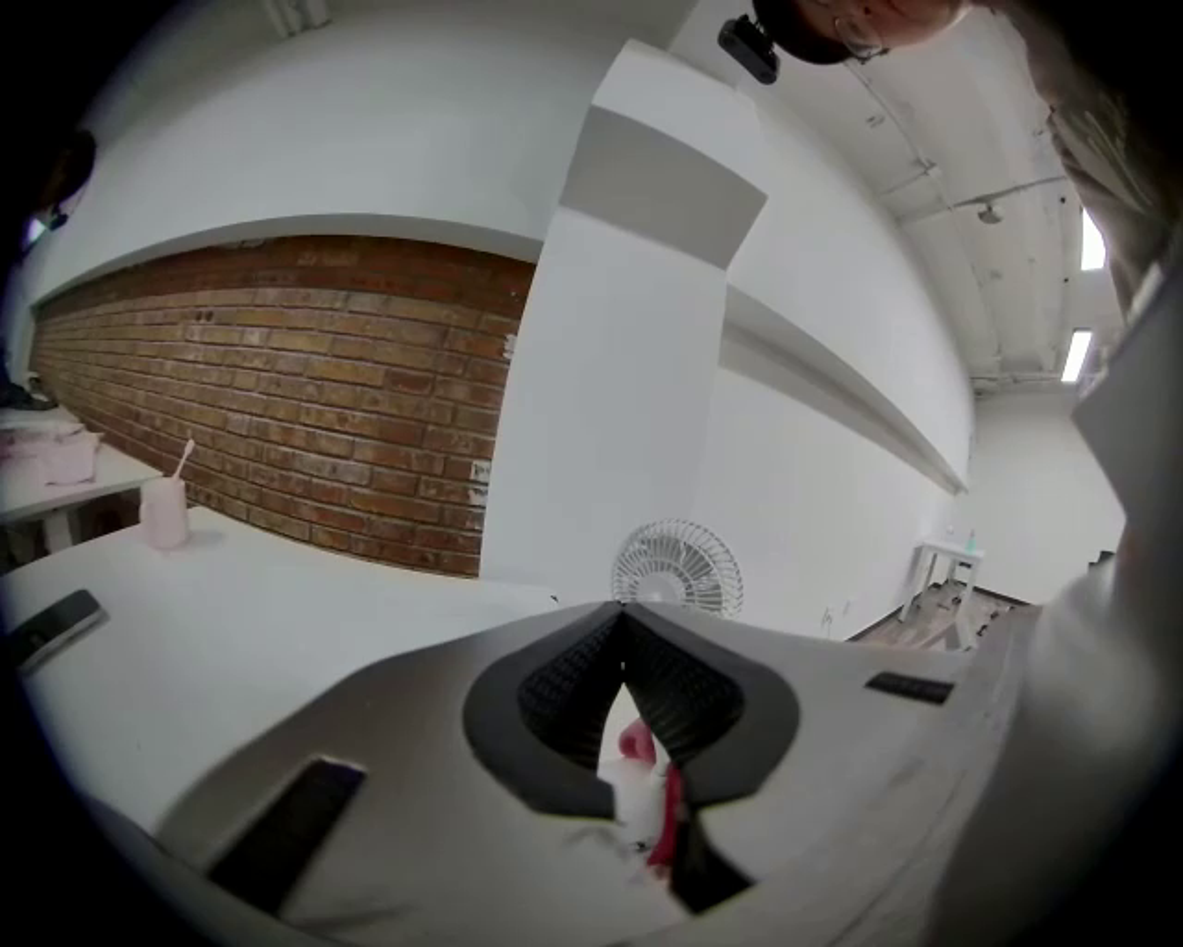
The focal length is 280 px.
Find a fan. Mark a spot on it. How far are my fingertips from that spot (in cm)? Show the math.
Where the fingertips would meet: at (629, 592), depth ≈ 11.0 cm
Fan: at (679, 566), depth ≈ 26.0 cm
Forward = object depth - fingertip depth = 26.0 - 11.0 = 15.0 cm
Right of the fingertips ≈ 5.9 cm
Down from the fingertips ≈ 4.7 cm
Total distance = √(forward² + right² + down²) = √(15.0² + 5.9² + 4.7²) = 16.8 cm
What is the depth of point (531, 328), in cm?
44.5
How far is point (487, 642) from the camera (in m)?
0.07
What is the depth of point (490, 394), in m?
0.61
